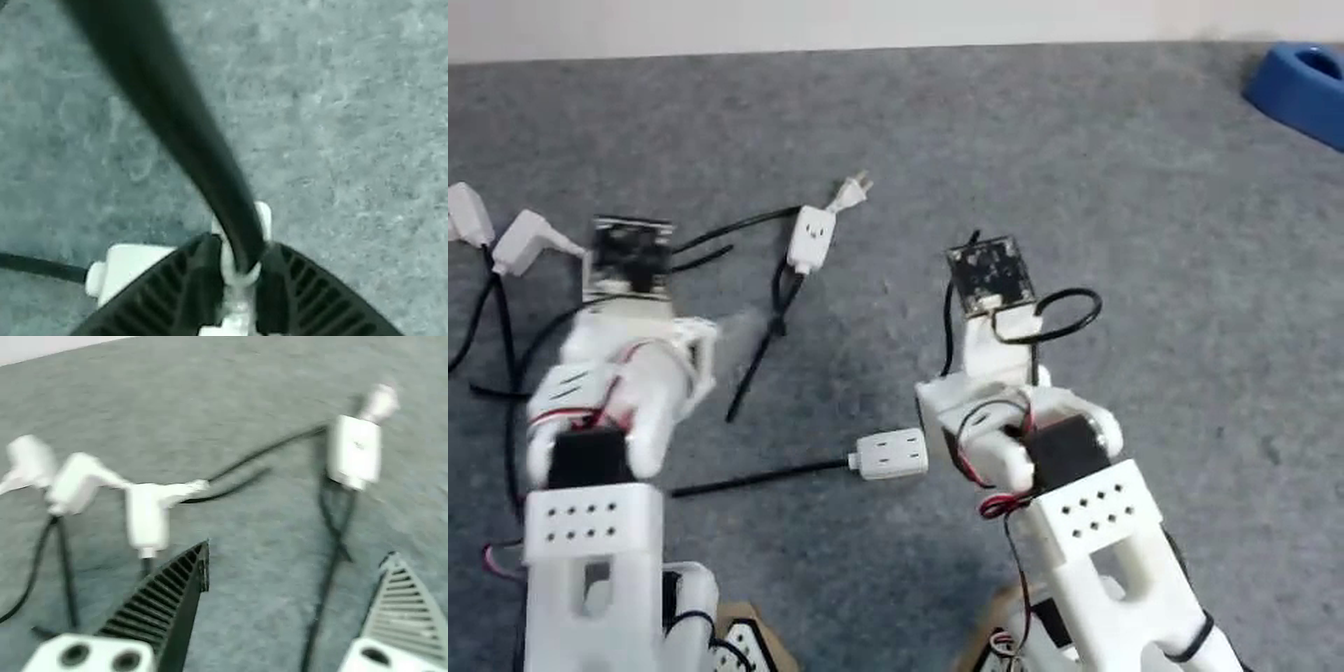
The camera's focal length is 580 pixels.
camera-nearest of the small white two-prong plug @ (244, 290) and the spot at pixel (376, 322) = The spot at pixel (376, 322)
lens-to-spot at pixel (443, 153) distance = 0.197 m
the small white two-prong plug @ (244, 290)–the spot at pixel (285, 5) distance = 0.122 m
